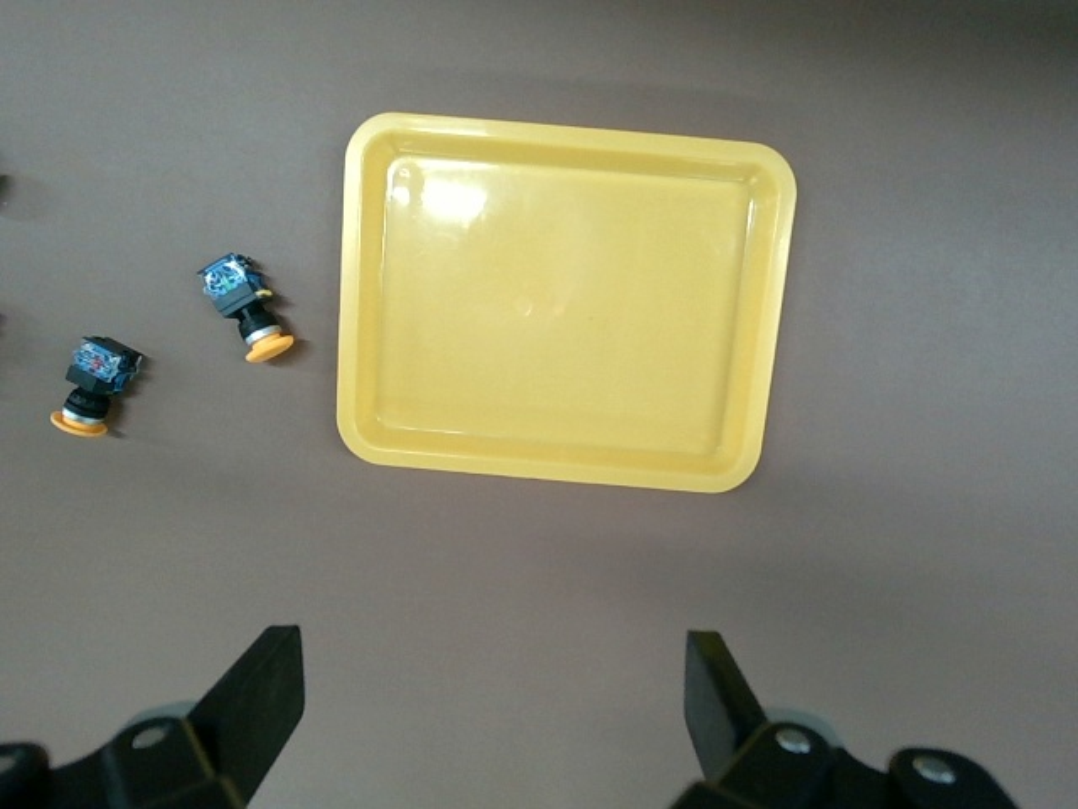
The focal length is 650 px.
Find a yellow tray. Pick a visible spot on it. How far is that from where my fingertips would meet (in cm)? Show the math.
Where the fingertips would meet: pixel (500, 644), depth ≈ 16.4 cm
Yellow tray: pixel (356, 304), depth ≈ 49.5 cm
Ahead = object depth - fingertip depth = 49.5 - 16.4 = 33.1 cm
Right of the fingertips ≈ -13.1 cm
Down from the fingertips ≈ -13.8 cm
Total distance = sqrt(ahead^2 + right^2 + down^2) = sqrt(33.1^2 + (-13.1)^2 + (-13.8)^2) = 38.2 cm
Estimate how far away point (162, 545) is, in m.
0.56
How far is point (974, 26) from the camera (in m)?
0.48
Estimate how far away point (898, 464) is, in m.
0.53
